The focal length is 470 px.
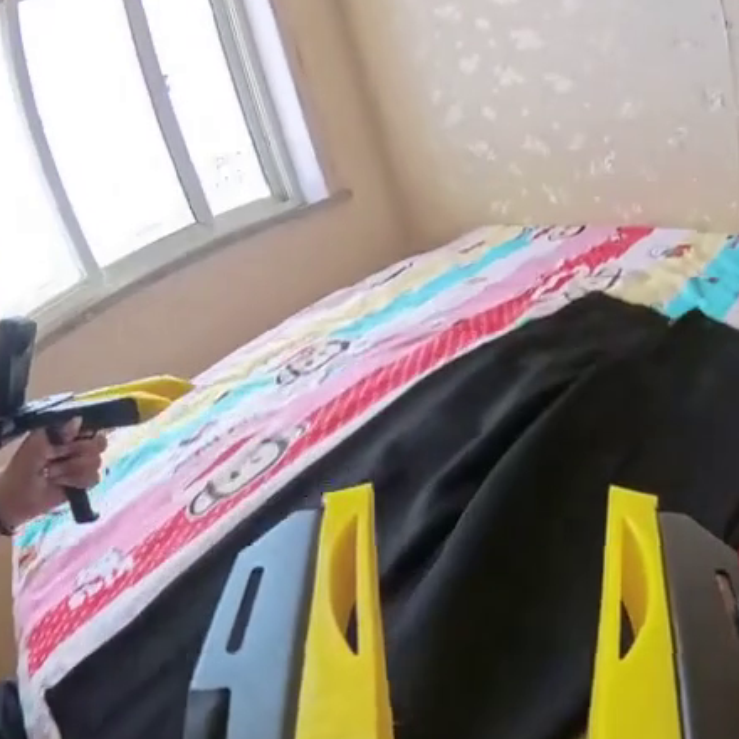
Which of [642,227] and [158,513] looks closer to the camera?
[158,513]

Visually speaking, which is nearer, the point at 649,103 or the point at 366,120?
the point at 649,103

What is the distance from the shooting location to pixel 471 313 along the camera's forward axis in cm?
86.1

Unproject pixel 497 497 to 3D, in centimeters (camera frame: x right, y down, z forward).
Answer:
(9.6, 9.5, 33.8)

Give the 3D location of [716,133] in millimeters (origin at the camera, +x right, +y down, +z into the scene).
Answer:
(743, -620, 871)

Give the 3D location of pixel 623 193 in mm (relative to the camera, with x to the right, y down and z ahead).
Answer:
(639, -510, 1134)

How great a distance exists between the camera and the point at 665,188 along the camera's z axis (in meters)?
1.035

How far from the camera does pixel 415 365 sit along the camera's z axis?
699mm

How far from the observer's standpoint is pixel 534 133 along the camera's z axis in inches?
50.16

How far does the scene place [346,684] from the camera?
0.207ft

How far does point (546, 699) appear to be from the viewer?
0.209 m

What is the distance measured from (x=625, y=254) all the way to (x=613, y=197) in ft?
1.087

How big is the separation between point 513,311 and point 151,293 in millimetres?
1064

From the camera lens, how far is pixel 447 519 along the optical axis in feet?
1.201

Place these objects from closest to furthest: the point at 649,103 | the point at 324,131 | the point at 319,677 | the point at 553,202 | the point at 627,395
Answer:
the point at 319,677
the point at 627,395
the point at 649,103
the point at 553,202
the point at 324,131

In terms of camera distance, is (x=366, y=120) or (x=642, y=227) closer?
(x=642, y=227)

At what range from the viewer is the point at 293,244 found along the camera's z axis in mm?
1615

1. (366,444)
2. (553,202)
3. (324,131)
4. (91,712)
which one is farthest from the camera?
(324,131)

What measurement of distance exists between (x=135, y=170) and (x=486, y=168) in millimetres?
1130

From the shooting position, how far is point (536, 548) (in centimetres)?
30.5

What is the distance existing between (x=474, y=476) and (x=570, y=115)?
118.7cm

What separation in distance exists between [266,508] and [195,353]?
106.0 cm

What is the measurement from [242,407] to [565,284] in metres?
0.624
